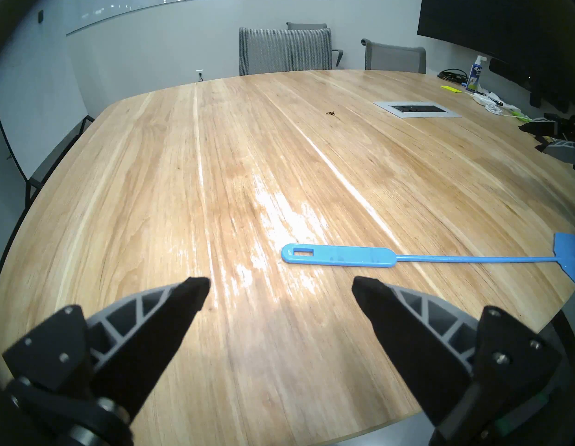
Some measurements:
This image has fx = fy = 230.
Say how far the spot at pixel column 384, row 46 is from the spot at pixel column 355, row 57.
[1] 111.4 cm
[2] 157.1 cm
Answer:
2
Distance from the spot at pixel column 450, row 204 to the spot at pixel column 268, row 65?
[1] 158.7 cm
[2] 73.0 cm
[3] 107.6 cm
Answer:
3
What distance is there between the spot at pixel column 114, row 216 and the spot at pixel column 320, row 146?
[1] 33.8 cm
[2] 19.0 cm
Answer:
1
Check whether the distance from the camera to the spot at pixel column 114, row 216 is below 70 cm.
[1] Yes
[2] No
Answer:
1
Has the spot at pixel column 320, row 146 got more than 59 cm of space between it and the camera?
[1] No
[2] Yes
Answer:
1
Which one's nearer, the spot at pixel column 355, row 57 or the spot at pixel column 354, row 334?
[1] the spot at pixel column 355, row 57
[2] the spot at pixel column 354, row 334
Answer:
2
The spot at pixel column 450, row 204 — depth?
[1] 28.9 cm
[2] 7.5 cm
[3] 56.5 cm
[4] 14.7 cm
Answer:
1
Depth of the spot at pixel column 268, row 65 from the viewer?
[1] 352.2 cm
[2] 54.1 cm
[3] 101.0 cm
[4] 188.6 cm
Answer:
3
